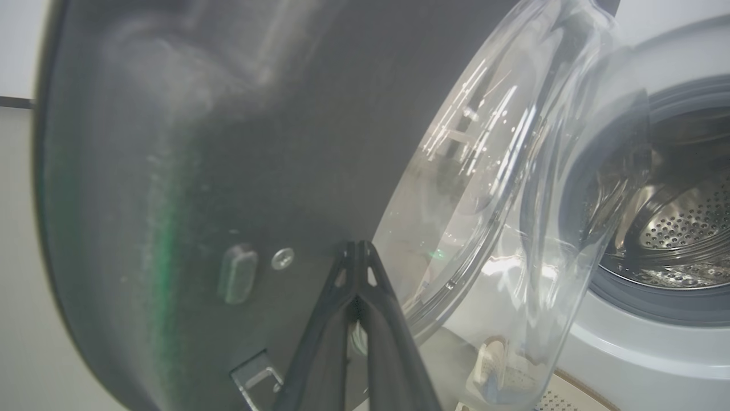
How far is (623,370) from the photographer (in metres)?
0.408

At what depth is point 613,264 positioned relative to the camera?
0.397m

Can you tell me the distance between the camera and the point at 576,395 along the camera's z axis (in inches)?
17.71

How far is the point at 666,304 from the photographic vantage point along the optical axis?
1.201 feet

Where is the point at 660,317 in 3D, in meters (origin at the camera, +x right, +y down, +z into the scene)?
(0.413, 0.164, 0.373)

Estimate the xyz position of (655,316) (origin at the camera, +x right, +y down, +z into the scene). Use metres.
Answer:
(0.409, 0.164, 0.376)

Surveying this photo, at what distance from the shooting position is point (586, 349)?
1.418 ft

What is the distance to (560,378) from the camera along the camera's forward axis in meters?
0.460

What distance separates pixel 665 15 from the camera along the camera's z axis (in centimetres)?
27.2

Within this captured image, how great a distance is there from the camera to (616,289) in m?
0.398

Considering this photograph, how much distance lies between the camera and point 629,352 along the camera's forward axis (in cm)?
39.7
